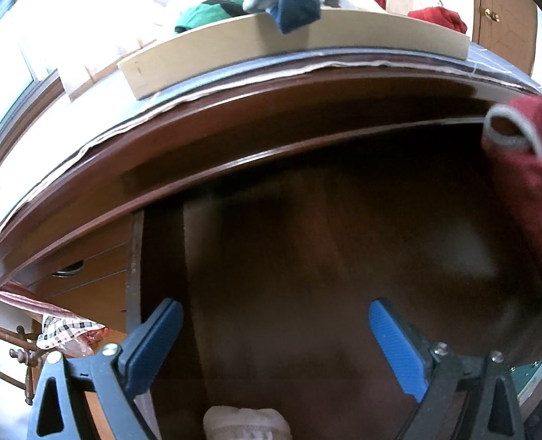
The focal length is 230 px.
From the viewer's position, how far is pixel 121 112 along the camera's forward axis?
0.362 feet

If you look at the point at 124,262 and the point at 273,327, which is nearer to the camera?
the point at 273,327

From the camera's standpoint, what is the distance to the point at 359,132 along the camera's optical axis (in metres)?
0.143

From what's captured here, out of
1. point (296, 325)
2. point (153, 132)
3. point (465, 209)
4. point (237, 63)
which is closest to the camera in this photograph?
point (153, 132)

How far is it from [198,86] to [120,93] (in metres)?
0.136

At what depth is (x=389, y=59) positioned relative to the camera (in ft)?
0.337

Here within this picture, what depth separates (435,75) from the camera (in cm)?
10.1

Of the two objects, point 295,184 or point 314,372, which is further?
point 295,184

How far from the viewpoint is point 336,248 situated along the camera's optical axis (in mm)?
204

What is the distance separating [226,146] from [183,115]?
0.034 meters

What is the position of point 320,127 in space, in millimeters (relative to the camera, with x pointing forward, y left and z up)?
(131, -30, 56)

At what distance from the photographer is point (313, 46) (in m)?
0.121

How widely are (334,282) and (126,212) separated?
174mm

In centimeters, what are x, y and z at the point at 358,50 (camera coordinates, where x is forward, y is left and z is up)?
(11.5, -5.7, 11.3)

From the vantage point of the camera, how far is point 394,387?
0.125 metres

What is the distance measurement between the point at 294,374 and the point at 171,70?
22.6 cm

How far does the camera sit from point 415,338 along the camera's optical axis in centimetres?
6.4

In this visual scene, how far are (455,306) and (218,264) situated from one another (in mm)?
227

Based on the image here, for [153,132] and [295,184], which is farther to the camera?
[295,184]

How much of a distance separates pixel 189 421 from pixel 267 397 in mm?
63

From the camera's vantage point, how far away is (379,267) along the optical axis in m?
0.186

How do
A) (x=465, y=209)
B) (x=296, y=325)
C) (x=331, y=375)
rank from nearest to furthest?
(x=331, y=375) < (x=296, y=325) < (x=465, y=209)

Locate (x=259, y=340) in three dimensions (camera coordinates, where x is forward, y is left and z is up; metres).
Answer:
(0.166, 0.010, -0.095)
